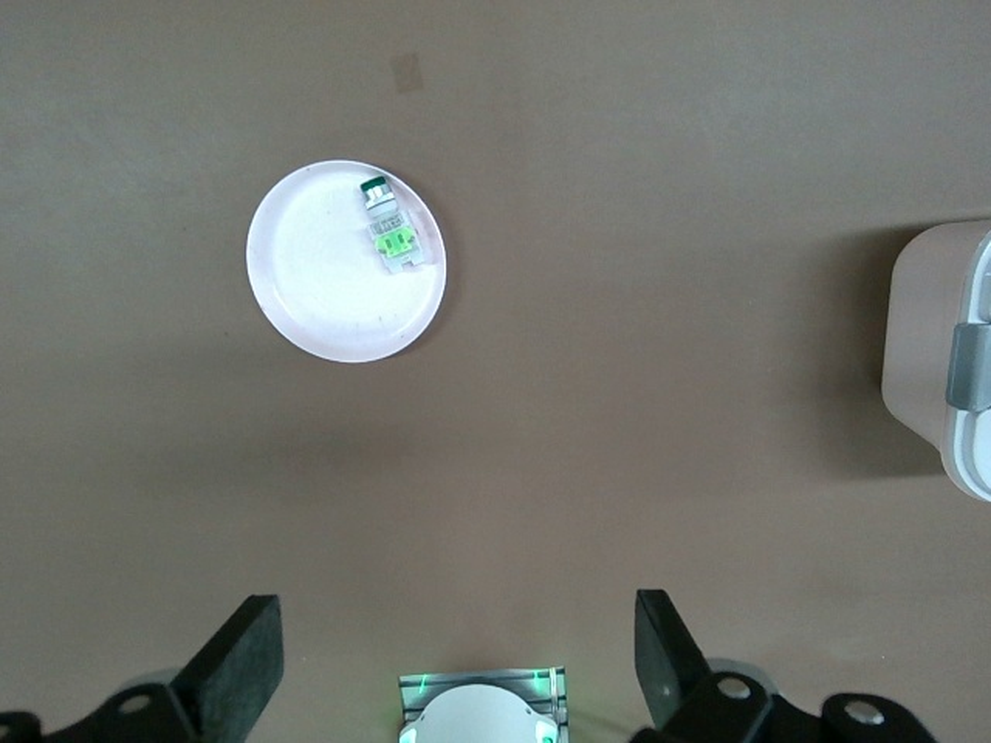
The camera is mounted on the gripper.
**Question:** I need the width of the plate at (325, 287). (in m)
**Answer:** 0.184 m

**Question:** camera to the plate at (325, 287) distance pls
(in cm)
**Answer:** 57.3 cm

